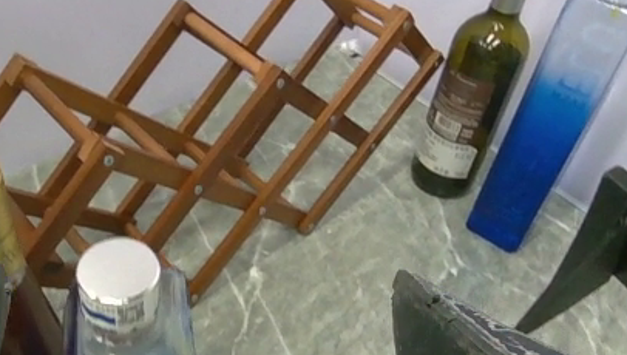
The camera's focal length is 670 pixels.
1. Report the depth value at the spot at pixel <127, 236>.
66.9 centimetres
2. Who is nearer to the camera, the spot at pixel <48, 253> or the spot at pixel <468, 114>?
The spot at pixel <48, 253>
3. What's the distance from my viewpoint to the spot at pixel <491, 258>?
73.0 centimetres
4. Let me know the depth of the spot at pixel <538, 224>.
78.3 centimetres
5. Of the spot at pixel <147, 30> and the spot at pixel <359, 331>, which lies nearer to the camera?
The spot at pixel <359, 331>
6. Any idea how far the spot at pixel <48, 253> is from the spot at pixel <127, 236>?
23.2 centimetres
